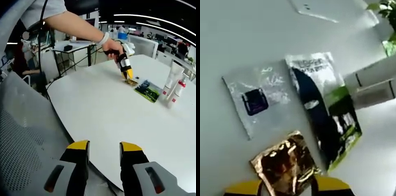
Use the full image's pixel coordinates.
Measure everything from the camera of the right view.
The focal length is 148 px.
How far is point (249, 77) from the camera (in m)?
0.140
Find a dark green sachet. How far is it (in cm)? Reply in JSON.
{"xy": [327, 110], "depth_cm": 19.1}
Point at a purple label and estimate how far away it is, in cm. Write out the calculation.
Location: (258, 100)
Edges: (250, 91), (259, 111)
Apparent size = √((259 − 250)² + (111 − 91)²) = 22 px
True size ≈ 2.1 cm
Depth = focal length × true size / apparent size = 148 × 2.1 / 22 = 14.1 cm
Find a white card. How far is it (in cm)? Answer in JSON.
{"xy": [310, 5], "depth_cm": 26.2}
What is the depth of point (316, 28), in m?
0.243
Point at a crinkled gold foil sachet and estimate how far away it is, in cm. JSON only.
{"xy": [284, 167], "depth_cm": 13.6}
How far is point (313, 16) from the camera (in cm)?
25.4
